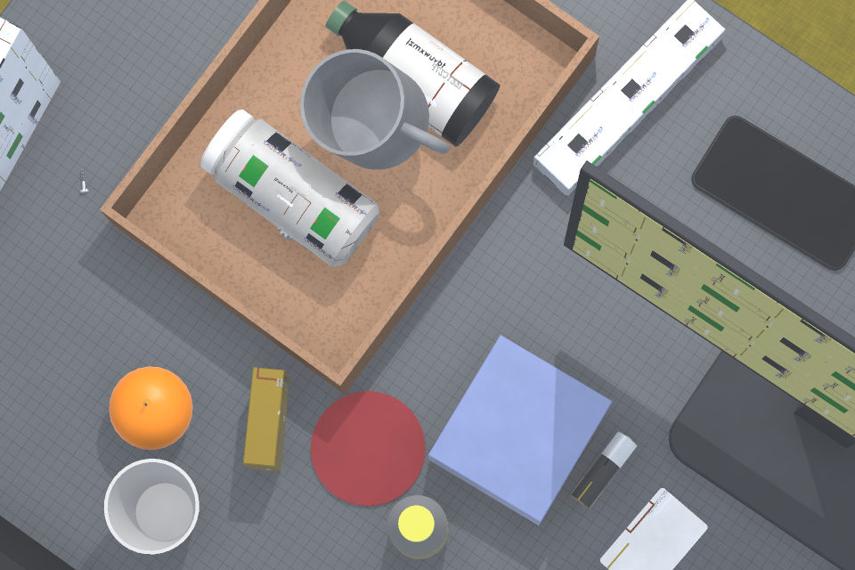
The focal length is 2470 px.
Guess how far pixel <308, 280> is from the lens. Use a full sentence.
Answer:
Seen from the camera, pixel <308, 280> lies at a depth of 220 cm.
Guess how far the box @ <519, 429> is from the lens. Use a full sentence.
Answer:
Seen from the camera, the box @ <519, 429> lies at a depth of 212 cm.
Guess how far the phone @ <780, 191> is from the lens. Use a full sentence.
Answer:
Seen from the camera, the phone @ <780, 191> lies at a depth of 220 cm.
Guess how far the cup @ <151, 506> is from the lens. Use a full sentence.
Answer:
Seen from the camera, the cup @ <151, 506> lies at a depth of 217 cm.
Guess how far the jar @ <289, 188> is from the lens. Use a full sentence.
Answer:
Seen from the camera, the jar @ <289, 188> lies at a depth of 213 cm.
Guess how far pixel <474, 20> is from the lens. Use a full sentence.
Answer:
Seen from the camera, pixel <474, 20> lies at a depth of 223 cm.
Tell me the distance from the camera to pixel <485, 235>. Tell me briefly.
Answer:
The picture puts pixel <485, 235> at a depth of 221 cm.
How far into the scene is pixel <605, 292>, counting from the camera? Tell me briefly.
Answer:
The distance from the camera to pixel <605, 292> is 220 cm.
